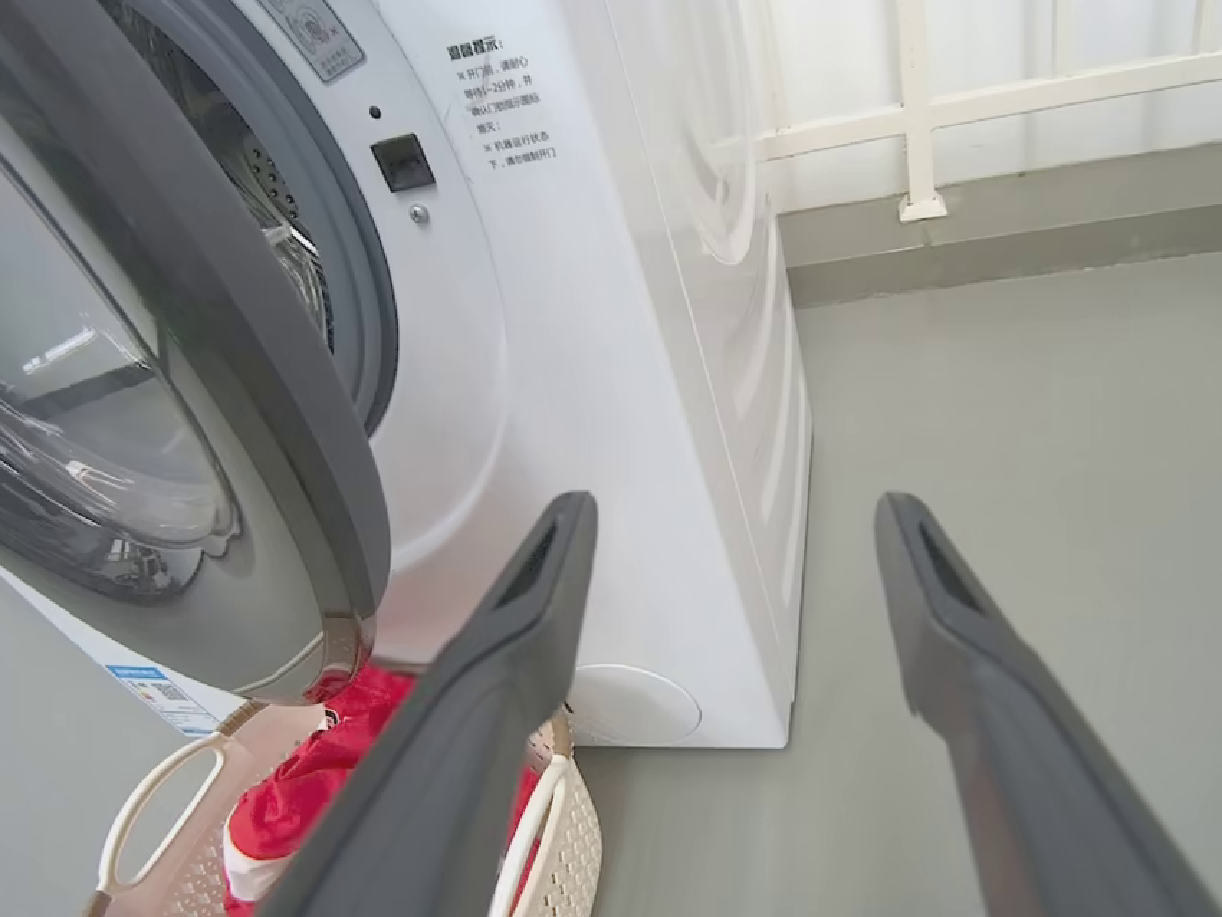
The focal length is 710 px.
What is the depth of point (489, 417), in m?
0.392
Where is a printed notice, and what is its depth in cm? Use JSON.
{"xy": [506, 117], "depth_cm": 28.5}
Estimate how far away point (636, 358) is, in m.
0.348
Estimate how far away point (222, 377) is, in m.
0.213
